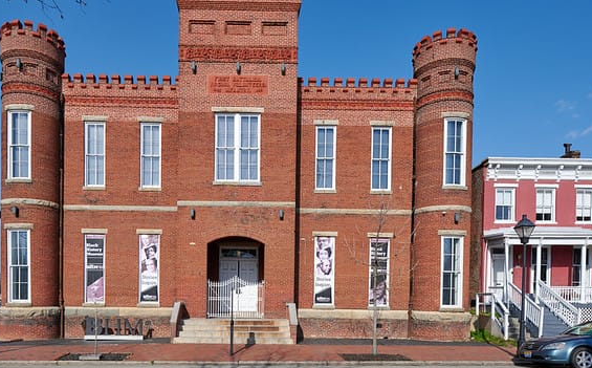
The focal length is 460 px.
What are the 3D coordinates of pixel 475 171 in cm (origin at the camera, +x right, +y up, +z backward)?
(874, 65, -2339)

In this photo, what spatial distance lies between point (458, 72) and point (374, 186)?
5.61m

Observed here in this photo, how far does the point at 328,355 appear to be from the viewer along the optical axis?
14.5 m

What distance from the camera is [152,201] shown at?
60.8 feet

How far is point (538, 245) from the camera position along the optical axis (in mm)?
20234

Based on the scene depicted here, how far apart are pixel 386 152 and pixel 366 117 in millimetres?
1687

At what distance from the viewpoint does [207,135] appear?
17786mm

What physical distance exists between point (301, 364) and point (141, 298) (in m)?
8.19

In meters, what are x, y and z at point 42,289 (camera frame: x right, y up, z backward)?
(-9.91, -4.14, -17.14)

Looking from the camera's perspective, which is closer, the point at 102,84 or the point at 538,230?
the point at 102,84

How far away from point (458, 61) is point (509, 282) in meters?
9.60

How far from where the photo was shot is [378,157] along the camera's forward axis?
19604 mm

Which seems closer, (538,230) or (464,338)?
(464,338)

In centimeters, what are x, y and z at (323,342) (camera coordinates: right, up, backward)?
(97, -591, -1748)

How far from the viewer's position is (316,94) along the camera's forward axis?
63.3ft

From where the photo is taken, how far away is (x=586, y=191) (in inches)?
912

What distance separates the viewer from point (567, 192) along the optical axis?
2304 cm

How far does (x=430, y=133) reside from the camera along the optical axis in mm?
19129

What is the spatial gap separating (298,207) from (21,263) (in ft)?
36.7

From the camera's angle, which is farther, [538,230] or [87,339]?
[538,230]

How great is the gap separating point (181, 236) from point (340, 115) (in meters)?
8.20
